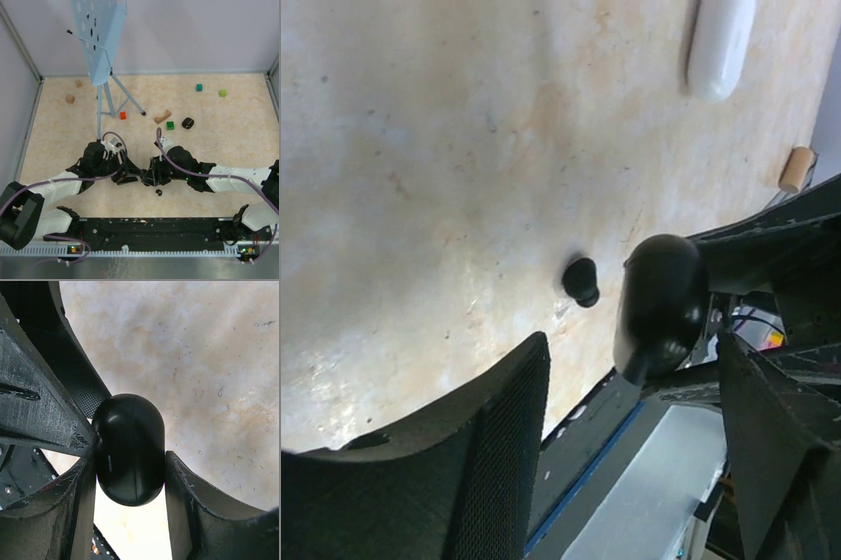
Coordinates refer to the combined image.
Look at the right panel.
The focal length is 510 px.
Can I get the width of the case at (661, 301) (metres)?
0.024 m.
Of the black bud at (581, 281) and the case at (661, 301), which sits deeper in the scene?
The black bud.
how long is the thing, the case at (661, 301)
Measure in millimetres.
41 mm.
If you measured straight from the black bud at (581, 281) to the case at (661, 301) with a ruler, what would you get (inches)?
4.3 in.
